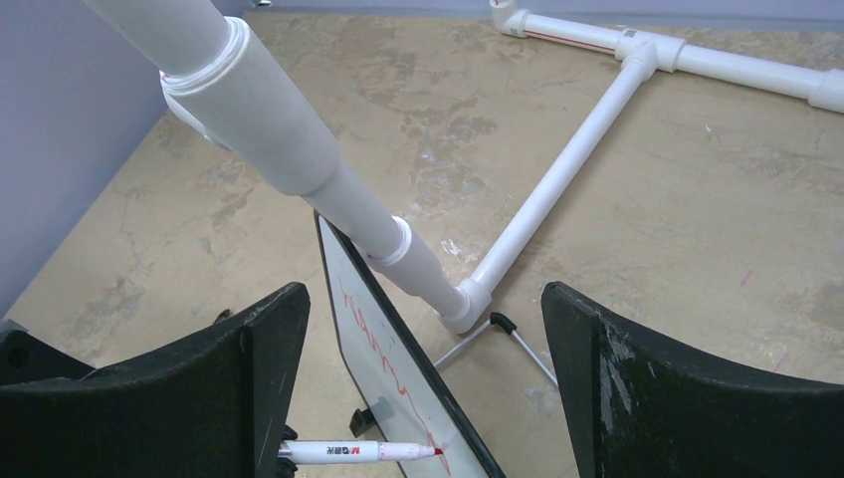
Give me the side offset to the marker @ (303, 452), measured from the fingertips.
left by 5.6 cm
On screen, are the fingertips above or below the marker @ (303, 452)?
above
